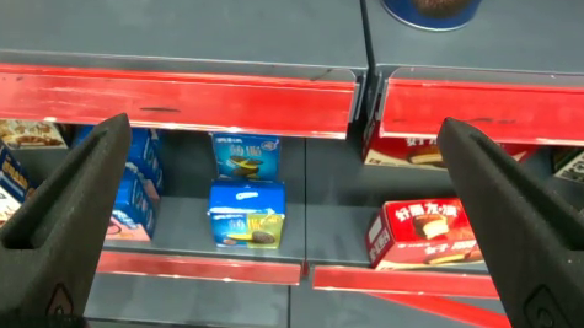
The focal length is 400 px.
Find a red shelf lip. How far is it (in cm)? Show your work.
Location: (526, 114)
Endpoints: (516, 142), (519, 85)
Apparent size = √((519 - 516)² + (142 - 85)²) = 57 px
Physical size ≈ 4.2 cm
Depth = focal length × physical size / apparent size = 400 × 4.2 / 57 = 29.5 cm
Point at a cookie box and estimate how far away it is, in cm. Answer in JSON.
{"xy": [421, 234], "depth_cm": 50.2}
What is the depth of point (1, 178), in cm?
49.8
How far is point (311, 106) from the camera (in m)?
0.283
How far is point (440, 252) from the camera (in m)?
0.530
